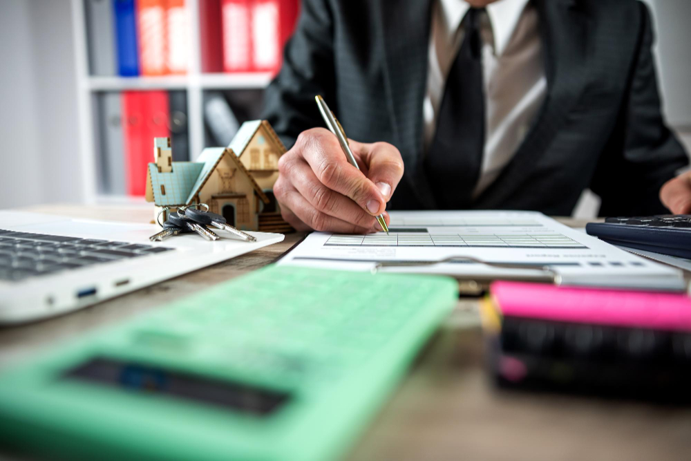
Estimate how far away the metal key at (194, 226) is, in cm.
50.2
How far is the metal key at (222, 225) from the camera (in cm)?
49.1
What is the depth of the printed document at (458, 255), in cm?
43.7
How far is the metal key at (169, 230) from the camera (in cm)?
49.6
